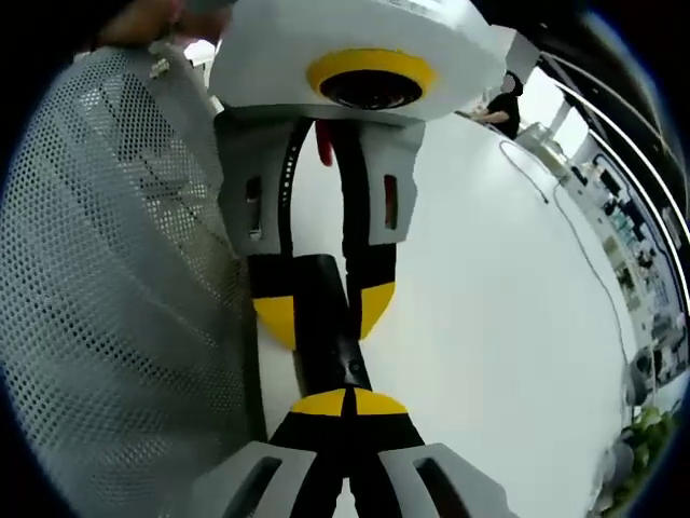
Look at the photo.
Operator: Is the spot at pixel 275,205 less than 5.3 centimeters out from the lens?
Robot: Nope.
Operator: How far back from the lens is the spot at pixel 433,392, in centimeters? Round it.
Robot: ~14 centimeters.
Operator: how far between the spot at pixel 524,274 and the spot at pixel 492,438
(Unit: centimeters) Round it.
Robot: ~20 centimeters.
